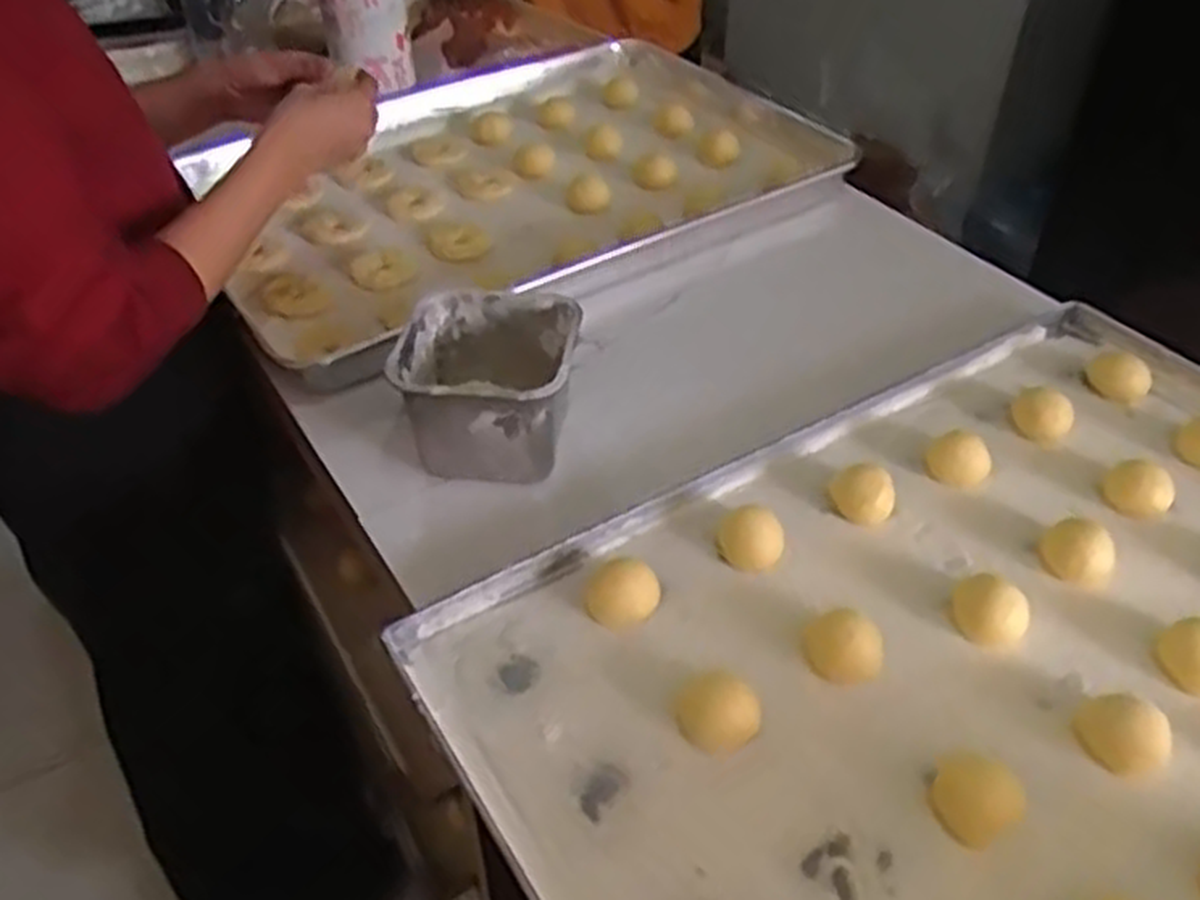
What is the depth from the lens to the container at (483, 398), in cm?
70.2
